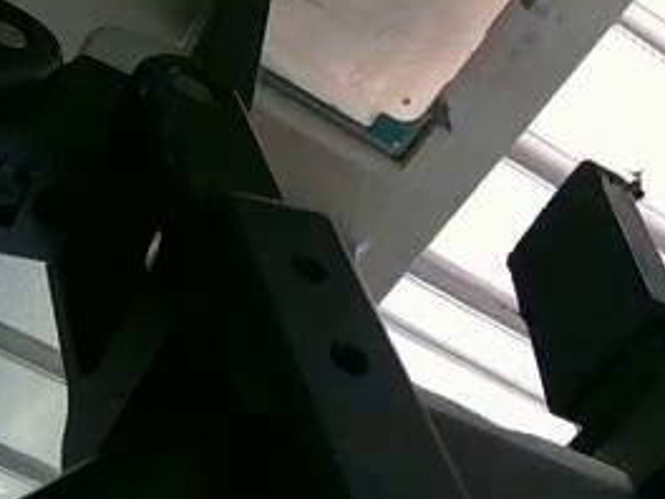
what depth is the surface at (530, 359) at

About 26.6 centimeters

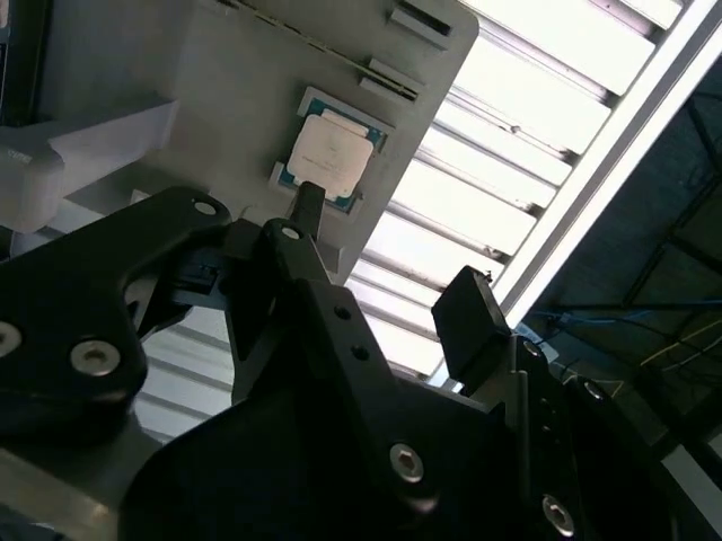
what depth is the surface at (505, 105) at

About 27.3 centimeters

